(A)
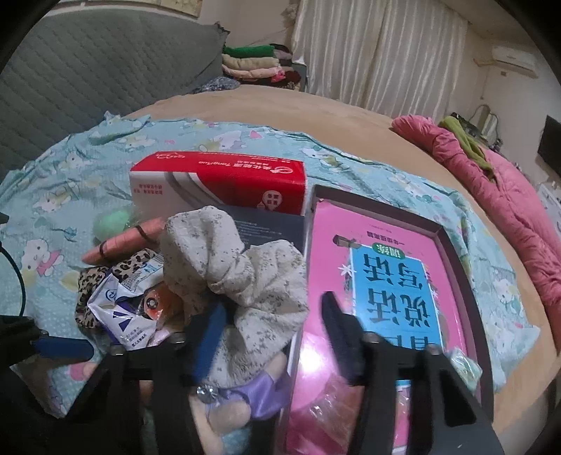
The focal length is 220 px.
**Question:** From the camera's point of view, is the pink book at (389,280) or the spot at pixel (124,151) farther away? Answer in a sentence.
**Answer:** It's the spot at pixel (124,151).

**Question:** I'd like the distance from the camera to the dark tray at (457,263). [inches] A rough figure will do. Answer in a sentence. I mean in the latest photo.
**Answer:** That's 9 inches.

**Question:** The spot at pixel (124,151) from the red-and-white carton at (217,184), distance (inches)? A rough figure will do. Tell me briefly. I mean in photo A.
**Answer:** About 15 inches.

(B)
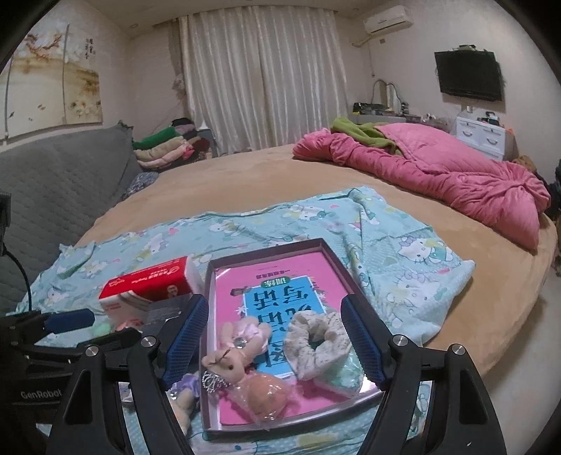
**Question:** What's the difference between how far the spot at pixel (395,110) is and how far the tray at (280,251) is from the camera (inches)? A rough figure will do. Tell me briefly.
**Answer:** 68 inches farther.

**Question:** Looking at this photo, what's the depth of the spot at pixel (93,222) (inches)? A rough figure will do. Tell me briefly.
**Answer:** Maybe 34 inches.

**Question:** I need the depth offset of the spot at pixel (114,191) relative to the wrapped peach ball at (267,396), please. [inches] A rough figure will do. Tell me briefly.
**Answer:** About 37 inches.

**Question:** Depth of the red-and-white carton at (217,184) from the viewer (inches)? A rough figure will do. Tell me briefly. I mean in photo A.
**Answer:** Roughly 7 inches.

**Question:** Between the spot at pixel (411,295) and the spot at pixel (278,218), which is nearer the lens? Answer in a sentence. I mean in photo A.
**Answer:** The spot at pixel (278,218) is nearer the lens.

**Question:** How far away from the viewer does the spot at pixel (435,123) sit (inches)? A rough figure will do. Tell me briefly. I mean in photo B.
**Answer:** Approximately 64 inches.

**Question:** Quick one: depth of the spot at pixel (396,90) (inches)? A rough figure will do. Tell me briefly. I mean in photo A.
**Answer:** Estimated at 76 inches.

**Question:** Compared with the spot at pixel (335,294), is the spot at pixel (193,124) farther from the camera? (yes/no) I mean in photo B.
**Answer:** Yes.

